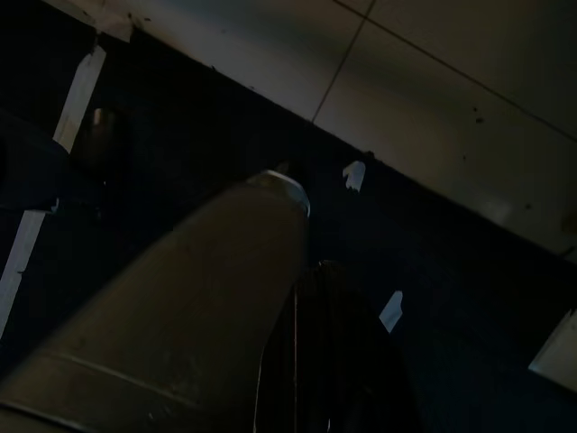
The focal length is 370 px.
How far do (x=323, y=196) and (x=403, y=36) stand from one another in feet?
0.866

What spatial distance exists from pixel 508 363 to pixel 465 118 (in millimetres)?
408

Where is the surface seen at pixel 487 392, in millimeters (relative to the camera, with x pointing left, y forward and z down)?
(-337, 617, 306)

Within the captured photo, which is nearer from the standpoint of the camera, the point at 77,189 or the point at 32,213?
the point at 77,189

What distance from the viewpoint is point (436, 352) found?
0.611 m

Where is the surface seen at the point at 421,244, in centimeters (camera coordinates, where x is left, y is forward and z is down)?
(-21.3, 58.6, 5.1)

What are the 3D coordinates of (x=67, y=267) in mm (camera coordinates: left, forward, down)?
(373, 612, 93)

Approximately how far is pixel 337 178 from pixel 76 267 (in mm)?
460

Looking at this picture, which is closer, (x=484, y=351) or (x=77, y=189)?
(x=77, y=189)

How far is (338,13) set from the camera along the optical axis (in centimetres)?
53.9

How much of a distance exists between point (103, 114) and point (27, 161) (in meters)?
0.252

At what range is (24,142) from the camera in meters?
0.345

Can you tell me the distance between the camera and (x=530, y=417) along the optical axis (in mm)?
620

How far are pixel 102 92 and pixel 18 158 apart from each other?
279 millimetres

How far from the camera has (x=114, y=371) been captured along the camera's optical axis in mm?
85

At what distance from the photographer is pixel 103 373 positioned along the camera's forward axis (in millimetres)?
84

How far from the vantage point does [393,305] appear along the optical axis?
604mm

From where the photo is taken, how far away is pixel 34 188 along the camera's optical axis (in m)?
0.364

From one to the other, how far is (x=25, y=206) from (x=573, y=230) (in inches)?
29.04

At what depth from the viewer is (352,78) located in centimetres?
55.4
